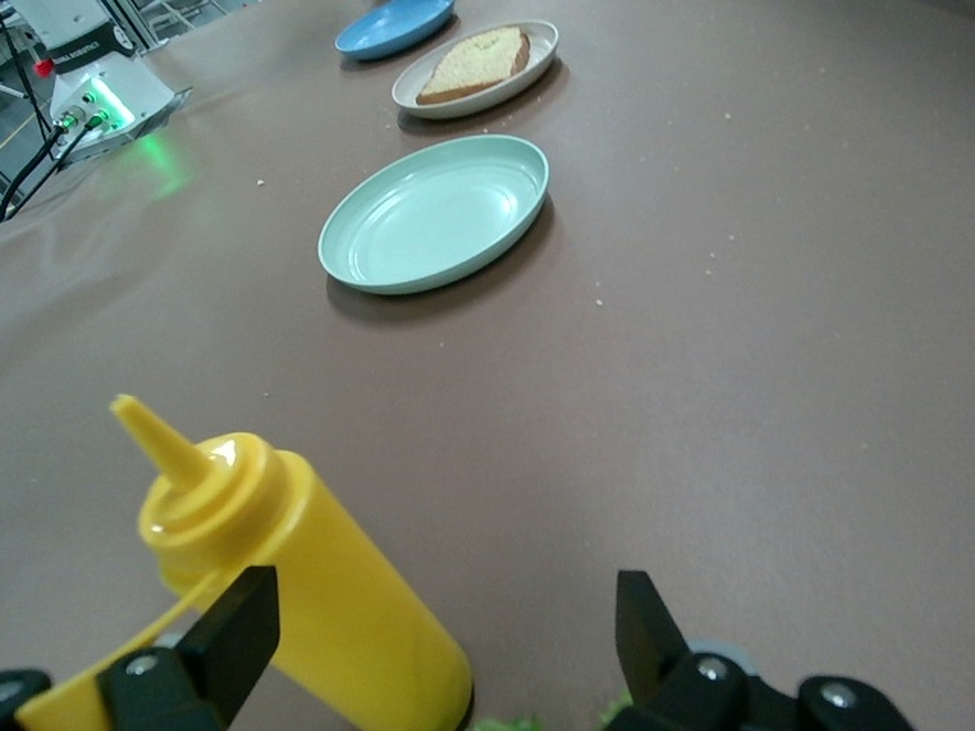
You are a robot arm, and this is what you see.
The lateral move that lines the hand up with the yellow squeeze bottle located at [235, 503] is 5.7 centimeters to the left.
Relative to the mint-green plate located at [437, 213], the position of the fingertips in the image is lower.
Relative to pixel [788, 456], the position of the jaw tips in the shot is lower.
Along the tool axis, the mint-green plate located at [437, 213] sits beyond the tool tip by 36.0 centimeters.
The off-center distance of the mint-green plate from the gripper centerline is 3.1 centimeters to the left.
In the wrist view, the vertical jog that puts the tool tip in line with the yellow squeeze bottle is 2.5 centimeters up.
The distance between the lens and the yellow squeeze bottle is 15.4 centimeters.
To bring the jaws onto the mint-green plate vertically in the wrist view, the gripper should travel 15.1 centimeters up.
